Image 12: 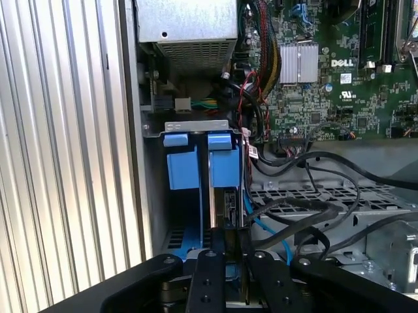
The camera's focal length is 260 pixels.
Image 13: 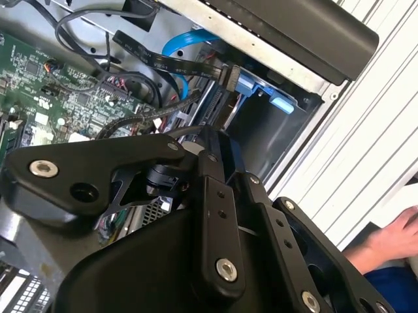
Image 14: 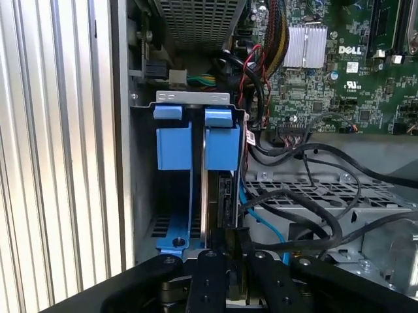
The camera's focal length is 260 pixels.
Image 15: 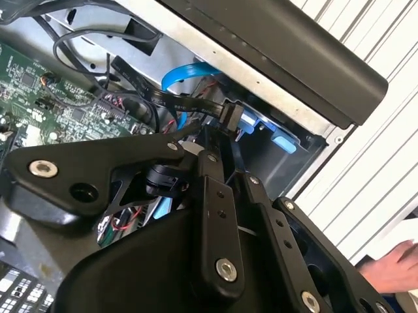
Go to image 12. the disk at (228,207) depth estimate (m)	0.194
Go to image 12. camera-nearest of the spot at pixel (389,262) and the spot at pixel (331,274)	spot at pixel (331,274)
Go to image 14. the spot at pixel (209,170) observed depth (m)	0.168
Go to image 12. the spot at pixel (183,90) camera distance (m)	0.294
